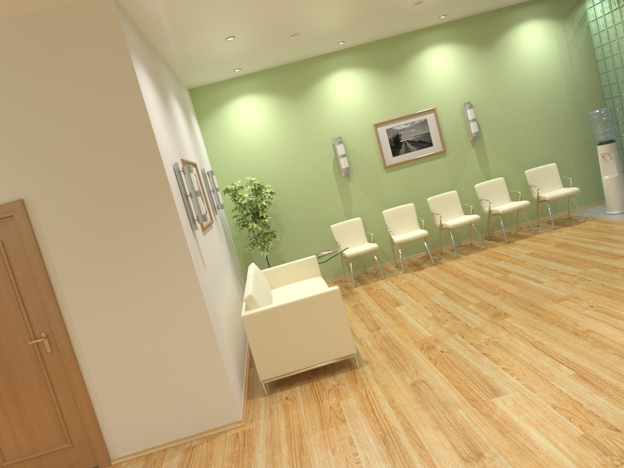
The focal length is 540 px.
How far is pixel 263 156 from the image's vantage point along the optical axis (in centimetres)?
809

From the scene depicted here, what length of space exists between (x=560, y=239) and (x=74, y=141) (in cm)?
607

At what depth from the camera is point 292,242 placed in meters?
8.25

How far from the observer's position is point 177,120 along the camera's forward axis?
5.50 m

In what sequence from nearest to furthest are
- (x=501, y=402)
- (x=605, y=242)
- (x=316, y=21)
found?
(x=501, y=402), (x=316, y=21), (x=605, y=242)

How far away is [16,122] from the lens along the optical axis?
3855mm

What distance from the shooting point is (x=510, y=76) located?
832 cm

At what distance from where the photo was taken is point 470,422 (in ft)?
11.1

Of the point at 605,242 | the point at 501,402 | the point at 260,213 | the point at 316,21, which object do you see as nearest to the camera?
the point at 501,402

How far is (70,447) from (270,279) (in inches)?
117

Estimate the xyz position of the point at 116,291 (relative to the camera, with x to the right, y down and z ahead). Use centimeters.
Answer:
(-146, 43, 404)

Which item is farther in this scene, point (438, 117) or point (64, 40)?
point (438, 117)

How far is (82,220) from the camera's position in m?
3.96

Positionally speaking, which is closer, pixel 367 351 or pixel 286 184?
pixel 367 351

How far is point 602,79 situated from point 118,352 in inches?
317

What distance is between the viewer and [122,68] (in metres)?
3.89

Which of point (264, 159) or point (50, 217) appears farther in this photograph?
point (264, 159)

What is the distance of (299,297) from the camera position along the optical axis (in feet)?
15.3

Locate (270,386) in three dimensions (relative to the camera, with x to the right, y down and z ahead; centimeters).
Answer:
(-38, 137, 486)

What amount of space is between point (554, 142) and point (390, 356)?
214 inches

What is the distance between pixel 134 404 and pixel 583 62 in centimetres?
807

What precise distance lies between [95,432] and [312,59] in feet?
19.4

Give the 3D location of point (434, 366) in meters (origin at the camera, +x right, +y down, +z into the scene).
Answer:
(0.98, 1.06, 4.33)
